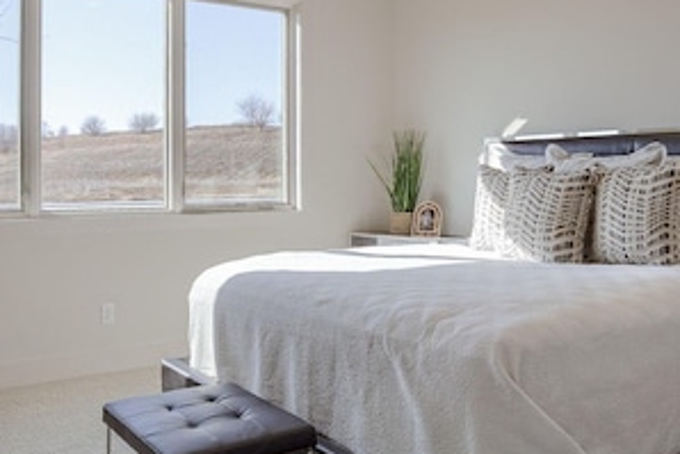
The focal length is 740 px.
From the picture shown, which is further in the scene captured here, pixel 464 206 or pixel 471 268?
pixel 464 206

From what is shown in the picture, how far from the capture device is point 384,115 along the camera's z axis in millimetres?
5472

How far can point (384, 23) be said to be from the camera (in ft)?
17.9

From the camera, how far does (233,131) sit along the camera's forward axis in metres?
4.89

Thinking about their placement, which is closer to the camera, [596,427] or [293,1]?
[596,427]

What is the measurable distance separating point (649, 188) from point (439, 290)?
4.05ft

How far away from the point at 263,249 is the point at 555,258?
7.45 ft

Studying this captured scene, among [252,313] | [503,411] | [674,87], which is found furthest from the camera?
[674,87]

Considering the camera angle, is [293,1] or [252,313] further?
[293,1]

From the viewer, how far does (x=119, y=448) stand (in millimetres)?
3087

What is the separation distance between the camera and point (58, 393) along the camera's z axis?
151 inches

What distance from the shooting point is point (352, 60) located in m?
5.29

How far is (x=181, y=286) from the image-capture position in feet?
14.9

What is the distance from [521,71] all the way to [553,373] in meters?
3.04

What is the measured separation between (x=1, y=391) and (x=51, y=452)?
3.51 ft

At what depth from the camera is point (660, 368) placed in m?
2.08

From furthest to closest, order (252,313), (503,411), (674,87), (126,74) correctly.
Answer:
1. (126,74)
2. (674,87)
3. (252,313)
4. (503,411)

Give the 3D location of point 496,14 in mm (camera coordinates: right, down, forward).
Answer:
(985, -1343, 4638)

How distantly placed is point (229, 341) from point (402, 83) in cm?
319

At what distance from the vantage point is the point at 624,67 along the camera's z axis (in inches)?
155

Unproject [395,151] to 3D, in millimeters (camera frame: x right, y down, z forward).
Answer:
(415, -566, 5491)

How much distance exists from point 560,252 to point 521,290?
35.5 inches

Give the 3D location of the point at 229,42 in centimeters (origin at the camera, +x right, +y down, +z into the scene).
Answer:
(-73, -123, 484)
